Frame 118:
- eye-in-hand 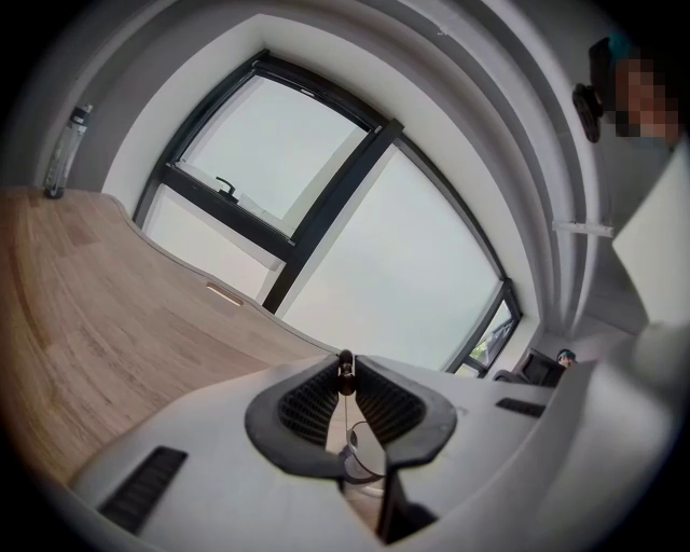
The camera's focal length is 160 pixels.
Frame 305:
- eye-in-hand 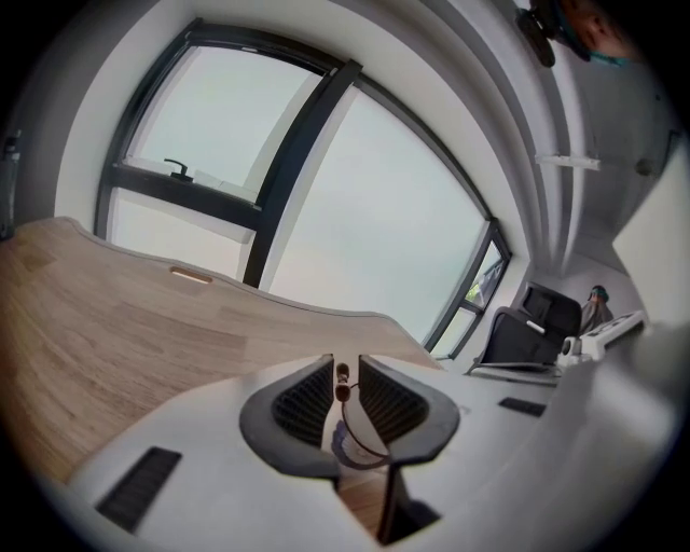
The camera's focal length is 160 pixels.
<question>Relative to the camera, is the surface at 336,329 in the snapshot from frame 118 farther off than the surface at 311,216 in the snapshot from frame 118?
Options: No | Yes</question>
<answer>Yes</answer>
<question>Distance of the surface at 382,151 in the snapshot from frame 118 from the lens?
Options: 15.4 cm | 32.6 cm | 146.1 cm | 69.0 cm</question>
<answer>69.0 cm</answer>
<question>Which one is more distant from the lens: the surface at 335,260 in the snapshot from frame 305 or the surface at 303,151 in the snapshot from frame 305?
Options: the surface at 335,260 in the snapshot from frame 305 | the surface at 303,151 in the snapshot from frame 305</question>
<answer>the surface at 335,260 in the snapshot from frame 305</answer>
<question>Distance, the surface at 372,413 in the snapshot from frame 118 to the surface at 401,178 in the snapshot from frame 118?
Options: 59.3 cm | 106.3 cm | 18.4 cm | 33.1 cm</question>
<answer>106.3 cm</answer>
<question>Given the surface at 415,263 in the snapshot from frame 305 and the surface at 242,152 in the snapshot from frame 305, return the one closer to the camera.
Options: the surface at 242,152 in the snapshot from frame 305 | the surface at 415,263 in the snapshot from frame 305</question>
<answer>the surface at 242,152 in the snapshot from frame 305</answer>
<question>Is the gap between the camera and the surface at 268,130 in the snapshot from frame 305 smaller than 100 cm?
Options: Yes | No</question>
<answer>Yes</answer>
